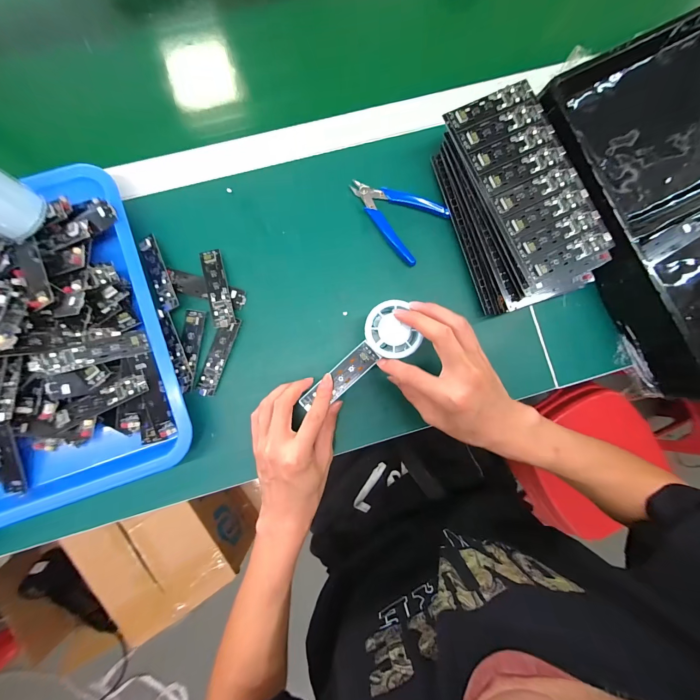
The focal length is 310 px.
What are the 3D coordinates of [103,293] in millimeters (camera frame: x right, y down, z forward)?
(-253, -57, 318)

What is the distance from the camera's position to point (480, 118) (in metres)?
0.32

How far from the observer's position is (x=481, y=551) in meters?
0.30

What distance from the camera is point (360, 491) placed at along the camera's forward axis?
51.7 centimetres

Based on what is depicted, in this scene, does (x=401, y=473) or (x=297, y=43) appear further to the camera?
(x=297, y=43)

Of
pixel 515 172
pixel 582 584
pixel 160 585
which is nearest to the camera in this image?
pixel 582 584

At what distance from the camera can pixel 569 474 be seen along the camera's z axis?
0.961 feet

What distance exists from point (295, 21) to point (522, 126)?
3.527 feet

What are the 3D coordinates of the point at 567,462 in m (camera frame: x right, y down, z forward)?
(0.203, 0.105, 0.290)

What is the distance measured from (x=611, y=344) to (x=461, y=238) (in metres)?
0.22

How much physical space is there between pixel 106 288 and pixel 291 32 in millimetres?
1137

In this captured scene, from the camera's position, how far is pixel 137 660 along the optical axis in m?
1.05

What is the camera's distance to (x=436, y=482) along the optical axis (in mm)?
446

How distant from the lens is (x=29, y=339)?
28.0cm

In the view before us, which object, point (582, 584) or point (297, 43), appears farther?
point (297, 43)

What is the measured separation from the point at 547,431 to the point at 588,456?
0.153ft

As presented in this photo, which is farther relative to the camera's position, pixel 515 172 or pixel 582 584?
pixel 515 172

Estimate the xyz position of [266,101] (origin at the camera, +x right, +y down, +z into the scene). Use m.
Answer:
(-0.304, -0.901, 1.127)

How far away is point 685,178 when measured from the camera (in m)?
0.36

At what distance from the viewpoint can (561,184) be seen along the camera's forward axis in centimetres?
32.1

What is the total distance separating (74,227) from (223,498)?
0.52 meters

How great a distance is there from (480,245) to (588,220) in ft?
0.34

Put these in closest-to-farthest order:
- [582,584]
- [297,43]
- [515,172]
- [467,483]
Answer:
[582,584] < [515,172] < [467,483] < [297,43]
